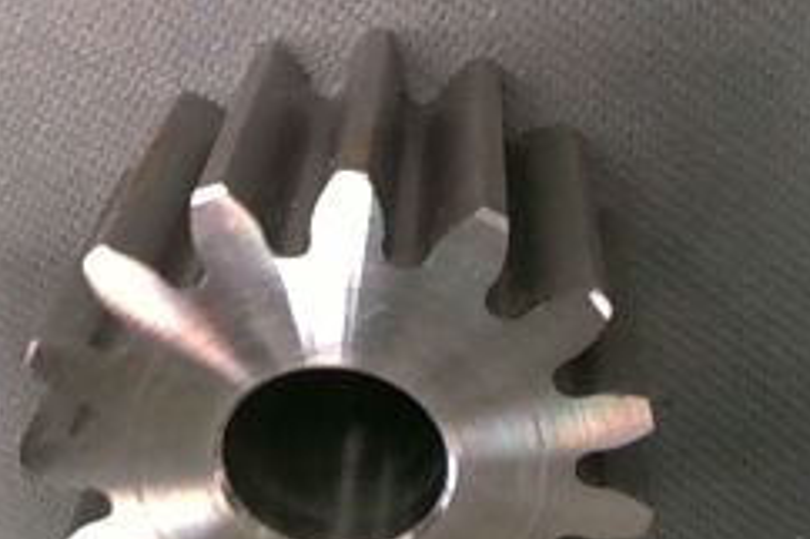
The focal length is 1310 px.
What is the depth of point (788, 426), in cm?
10.7
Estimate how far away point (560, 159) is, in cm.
9.4
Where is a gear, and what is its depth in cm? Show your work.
Position in the image: (309, 410)
Edges: (25, 456), (607, 300)
Apparent size = sqrt((607 - 25)**2 + (456 - 300)**2) = 603 px
Real size ~ 3.9 cm
Depth = focal length * real size / apparent size = 1310 * 3.9 / 603 = 8.5 cm
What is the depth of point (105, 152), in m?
0.102
